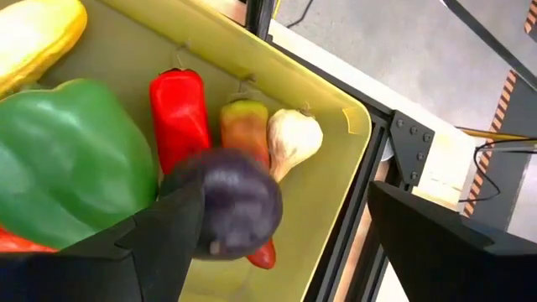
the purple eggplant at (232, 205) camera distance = 13.6 cm.
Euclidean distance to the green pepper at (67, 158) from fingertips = 9.9 cm.
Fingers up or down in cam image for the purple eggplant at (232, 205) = Down.
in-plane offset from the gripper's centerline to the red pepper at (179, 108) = 6.4 cm left / 2.0 cm up.
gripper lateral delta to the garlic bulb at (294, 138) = 0.9 cm right.
